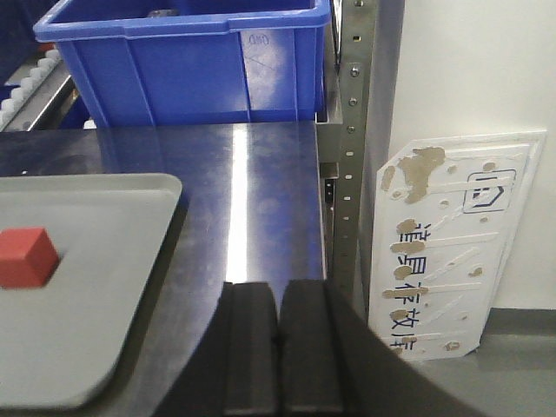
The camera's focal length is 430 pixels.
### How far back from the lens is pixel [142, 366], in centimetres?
30.2 centimetres

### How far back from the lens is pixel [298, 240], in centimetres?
39.2 centimetres

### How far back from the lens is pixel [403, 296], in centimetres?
104.9 centimetres

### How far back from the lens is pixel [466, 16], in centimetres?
73.8 centimetres

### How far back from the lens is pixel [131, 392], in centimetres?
28.8 centimetres

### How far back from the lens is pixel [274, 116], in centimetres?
59.7 centimetres

